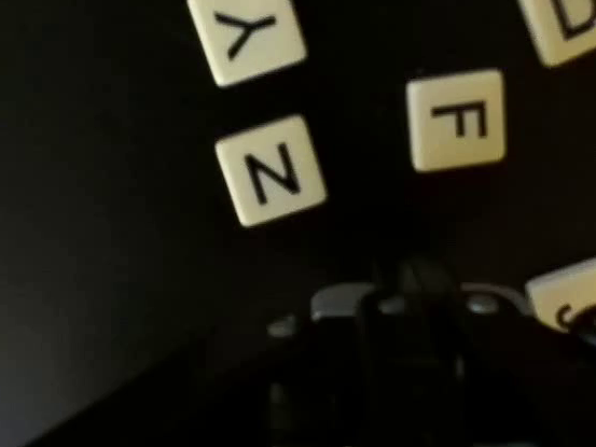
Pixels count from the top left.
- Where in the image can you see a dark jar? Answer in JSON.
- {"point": null}
- At which pixel can you see a partly hidden block, and how far away, in centimeters? Answer in JSON.
- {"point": [576, 287], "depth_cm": 18.3}
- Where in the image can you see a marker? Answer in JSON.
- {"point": null}
- distance camera the spot at x=45, y=58
In centimeters, please. Answer in JSON.
- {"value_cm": 15.1}
